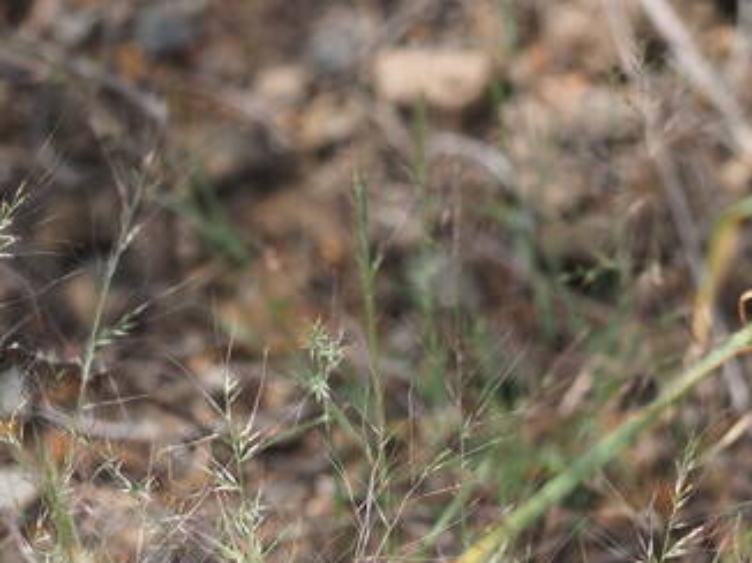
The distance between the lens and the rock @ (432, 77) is 90.9 cm.
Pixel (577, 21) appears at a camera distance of 92.1 cm.
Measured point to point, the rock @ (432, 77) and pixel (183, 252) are 12.3 cm apart.
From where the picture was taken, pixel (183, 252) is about 86.0 cm away.
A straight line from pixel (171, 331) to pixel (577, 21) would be 20.7 cm long.
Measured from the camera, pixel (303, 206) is 87.3 cm away.
